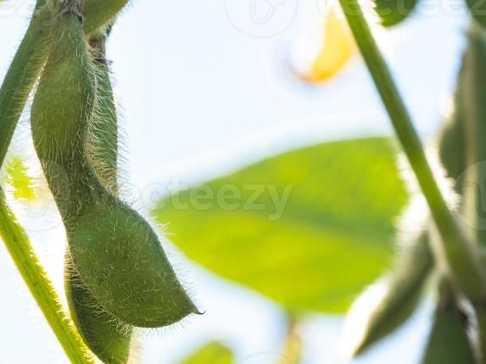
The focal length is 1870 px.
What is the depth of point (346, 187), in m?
0.345
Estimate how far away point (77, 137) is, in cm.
21.1
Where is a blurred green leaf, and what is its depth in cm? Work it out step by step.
Location: (296, 223)
Edge pixels: (171, 238), (404, 206)
Apparent size = sqrt((404 - 171)^2 + (238 - 206)^2) = 235 px
True size: about 4.3 cm
Distance = focal length * true size / apparent size = 1870 * 4.3 / 235 = 34.2 cm
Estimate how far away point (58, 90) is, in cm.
21.1
